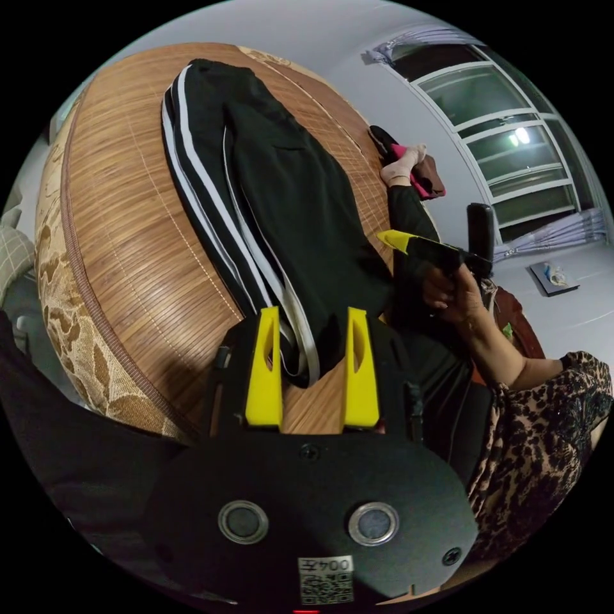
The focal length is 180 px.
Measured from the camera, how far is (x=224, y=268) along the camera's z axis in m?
0.171

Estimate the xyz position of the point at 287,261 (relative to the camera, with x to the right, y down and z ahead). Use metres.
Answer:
(-0.023, -0.054, 0.184)

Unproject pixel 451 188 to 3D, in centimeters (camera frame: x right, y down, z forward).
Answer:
(147.9, -129.2, 124.7)

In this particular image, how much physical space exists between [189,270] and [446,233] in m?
2.334

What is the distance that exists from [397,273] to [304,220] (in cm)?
32.4

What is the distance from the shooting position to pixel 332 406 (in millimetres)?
248

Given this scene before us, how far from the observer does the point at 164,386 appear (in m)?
0.124

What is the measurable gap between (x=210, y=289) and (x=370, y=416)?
17.8 cm

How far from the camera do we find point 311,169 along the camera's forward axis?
0.786 feet

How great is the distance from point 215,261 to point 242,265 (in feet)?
0.101

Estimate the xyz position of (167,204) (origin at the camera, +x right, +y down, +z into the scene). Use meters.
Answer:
(-0.157, -0.121, 0.141)

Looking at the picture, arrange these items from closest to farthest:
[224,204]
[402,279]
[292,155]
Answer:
[224,204] → [292,155] → [402,279]

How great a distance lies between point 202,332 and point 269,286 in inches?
3.24

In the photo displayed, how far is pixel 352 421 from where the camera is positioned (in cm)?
6.1

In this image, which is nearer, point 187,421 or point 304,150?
point 187,421

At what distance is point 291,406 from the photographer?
0.674ft

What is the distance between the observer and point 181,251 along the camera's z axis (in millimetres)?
152

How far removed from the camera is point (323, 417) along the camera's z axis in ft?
0.769

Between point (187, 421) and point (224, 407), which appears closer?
point (224, 407)

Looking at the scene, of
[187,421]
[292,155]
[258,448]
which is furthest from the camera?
[292,155]

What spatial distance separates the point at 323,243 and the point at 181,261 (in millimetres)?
185

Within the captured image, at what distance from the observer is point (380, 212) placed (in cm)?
47.9

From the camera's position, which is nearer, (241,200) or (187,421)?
(187,421)
